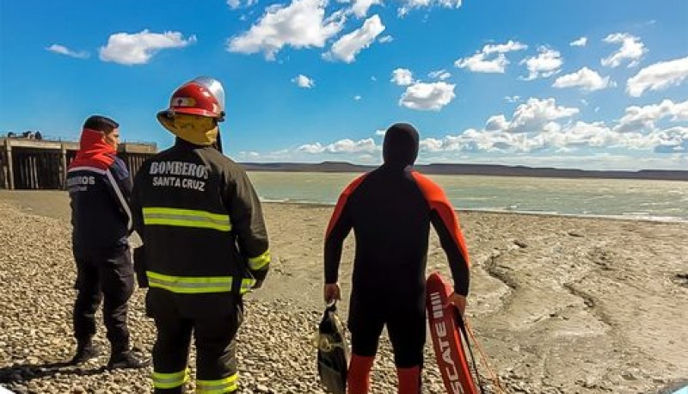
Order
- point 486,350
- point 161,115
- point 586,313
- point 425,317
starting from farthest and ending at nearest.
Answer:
1. point 586,313
2. point 486,350
3. point 425,317
4. point 161,115

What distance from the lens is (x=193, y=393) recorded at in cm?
398

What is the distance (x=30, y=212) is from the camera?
63.9 ft

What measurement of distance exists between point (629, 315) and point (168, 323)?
23.1 feet

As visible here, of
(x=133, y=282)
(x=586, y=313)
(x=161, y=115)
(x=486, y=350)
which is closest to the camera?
(x=161, y=115)

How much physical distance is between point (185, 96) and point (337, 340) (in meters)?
1.79

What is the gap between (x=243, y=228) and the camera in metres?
2.66

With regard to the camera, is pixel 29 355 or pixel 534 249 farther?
pixel 534 249

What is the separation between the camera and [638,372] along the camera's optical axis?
207 inches

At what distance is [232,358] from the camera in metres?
2.77

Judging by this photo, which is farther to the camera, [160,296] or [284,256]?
[284,256]

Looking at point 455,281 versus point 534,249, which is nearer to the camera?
point 455,281

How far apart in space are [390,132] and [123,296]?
2466 millimetres

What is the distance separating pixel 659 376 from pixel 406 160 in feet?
13.2

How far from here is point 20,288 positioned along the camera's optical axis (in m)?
7.08

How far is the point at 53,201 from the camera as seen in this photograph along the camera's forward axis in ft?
79.2

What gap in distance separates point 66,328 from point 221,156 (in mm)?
3803

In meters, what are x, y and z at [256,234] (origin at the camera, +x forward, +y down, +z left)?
(2.70, 0.19, 0.45)

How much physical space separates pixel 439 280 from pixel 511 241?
1189 centimetres

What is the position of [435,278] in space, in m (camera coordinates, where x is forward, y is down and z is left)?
(3.29, 0.51, -0.58)

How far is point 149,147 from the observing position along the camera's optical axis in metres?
37.9

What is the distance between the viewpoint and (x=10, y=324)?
213 inches

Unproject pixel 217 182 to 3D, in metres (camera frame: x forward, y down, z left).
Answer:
(2.57, -0.07, 0.63)
